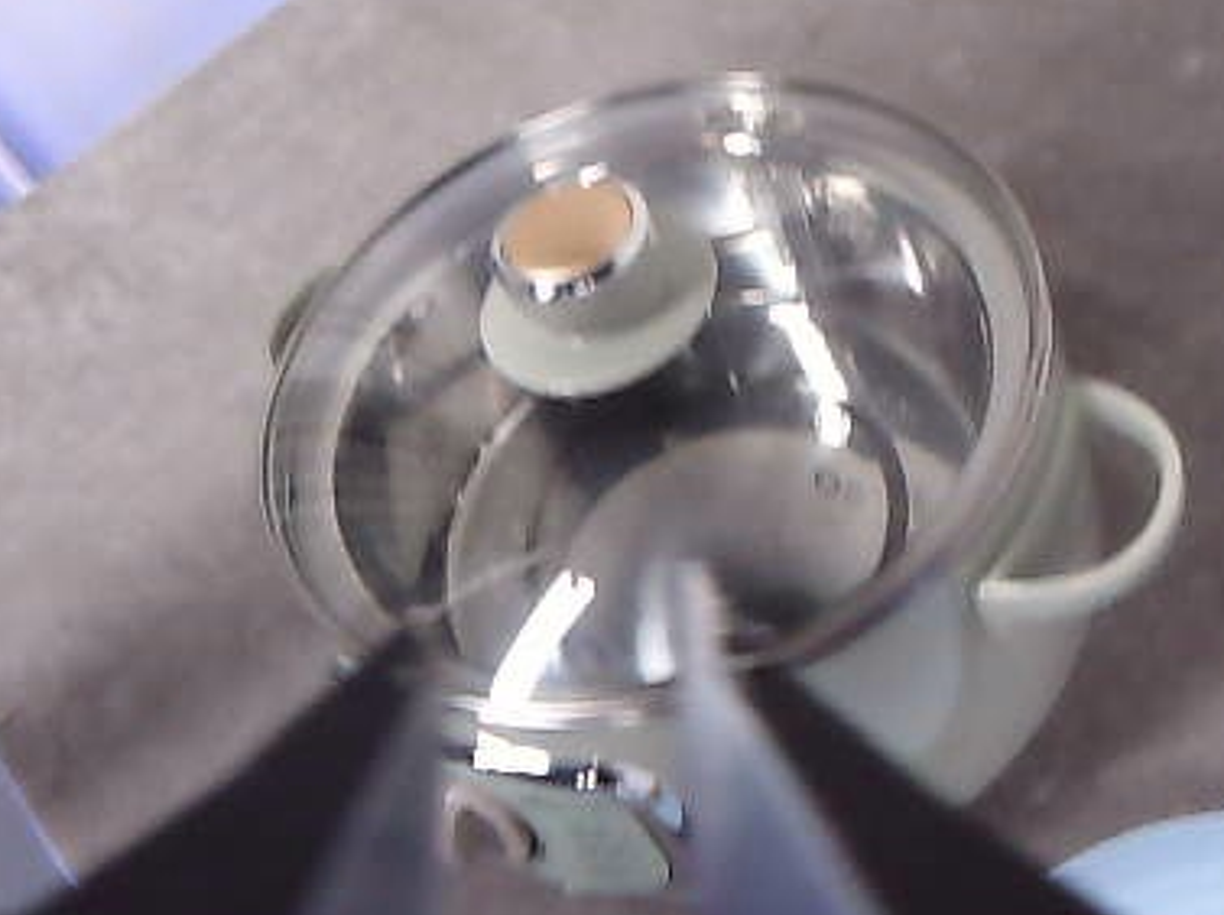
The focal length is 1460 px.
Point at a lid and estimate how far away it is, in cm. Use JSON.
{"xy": [670, 339], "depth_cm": 38.8}
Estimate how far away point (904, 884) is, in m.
0.09
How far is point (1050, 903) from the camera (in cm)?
8.4
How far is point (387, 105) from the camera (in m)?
0.79
